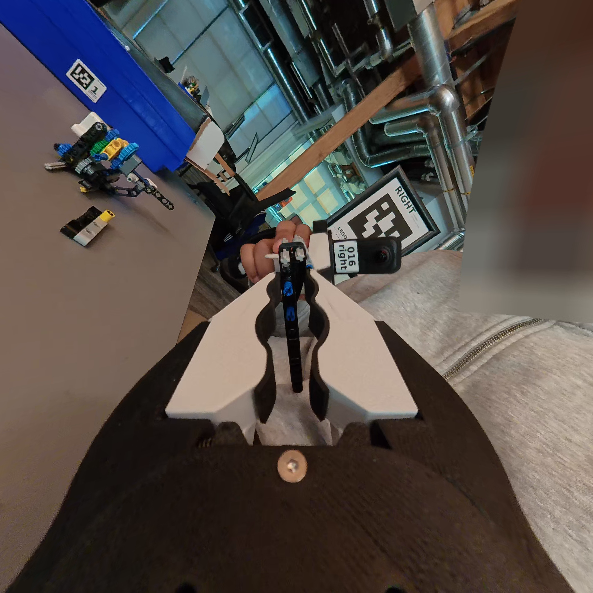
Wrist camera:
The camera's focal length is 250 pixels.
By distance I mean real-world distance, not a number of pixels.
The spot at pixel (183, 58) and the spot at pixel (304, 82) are 259.1 centimeters apart.
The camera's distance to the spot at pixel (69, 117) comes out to 31.0 centimeters.
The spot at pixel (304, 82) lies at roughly 433.6 centimeters from the camera.
